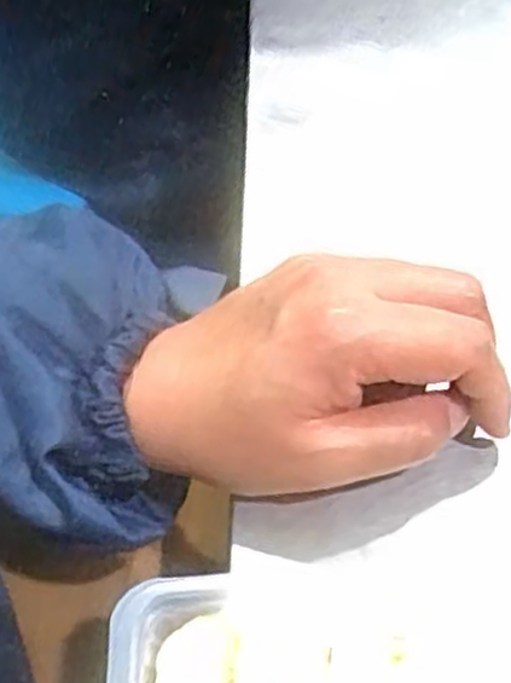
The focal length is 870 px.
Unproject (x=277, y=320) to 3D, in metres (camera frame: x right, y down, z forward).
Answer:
(0.007, -0.007, 0.290)

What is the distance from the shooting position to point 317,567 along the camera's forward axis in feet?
0.96

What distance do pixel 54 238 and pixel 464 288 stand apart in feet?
0.51

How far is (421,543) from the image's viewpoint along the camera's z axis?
0.30 meters

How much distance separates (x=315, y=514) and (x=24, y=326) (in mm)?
121

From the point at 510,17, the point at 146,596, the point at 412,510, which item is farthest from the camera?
the point at 510,17

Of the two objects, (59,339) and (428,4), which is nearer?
(59,339)

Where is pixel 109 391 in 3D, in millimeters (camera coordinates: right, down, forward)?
(-50, 18, 307)

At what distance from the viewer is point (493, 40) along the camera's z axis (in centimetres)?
46.5

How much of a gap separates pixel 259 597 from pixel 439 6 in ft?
1.10

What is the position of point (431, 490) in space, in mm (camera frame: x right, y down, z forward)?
(65, 55, 312)

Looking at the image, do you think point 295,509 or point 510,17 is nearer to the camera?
point 295,509

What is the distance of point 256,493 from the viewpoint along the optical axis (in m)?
0.31

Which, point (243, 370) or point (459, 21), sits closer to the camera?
point (243, 370)

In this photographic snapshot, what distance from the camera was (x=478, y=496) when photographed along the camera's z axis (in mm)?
307

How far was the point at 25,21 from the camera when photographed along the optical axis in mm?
612

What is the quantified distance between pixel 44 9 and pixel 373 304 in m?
0.41

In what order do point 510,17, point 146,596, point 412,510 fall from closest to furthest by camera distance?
point 146,596 < point 412,510 < point 510,17

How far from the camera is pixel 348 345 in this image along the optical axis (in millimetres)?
277

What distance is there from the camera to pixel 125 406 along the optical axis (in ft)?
1.01

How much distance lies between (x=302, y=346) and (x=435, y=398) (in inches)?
2.28

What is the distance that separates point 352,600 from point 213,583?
46 mm

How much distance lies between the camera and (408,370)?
0.937ft
